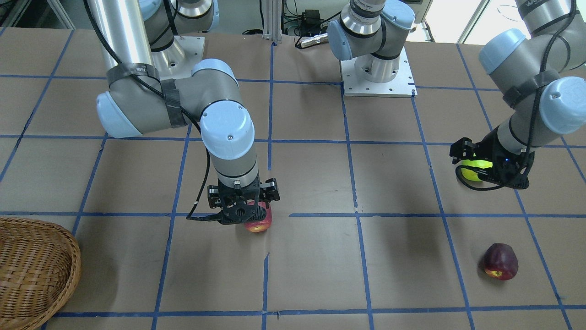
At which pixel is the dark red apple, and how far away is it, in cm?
(500, 262), 74.9 cm
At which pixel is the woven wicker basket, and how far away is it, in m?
(40, 262), 0.748 m
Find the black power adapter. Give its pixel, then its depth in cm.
(310, 25), 224.3 cm
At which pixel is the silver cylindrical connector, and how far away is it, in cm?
(318, 39), 117.4 cm
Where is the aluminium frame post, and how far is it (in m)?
(272, 9), 1.088 m
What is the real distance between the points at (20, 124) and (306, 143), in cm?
85.9
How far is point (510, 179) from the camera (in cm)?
57.9
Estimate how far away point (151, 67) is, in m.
0.527
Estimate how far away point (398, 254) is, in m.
0.820
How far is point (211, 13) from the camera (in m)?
0.948
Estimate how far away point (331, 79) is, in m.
1.107
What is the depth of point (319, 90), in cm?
108.7
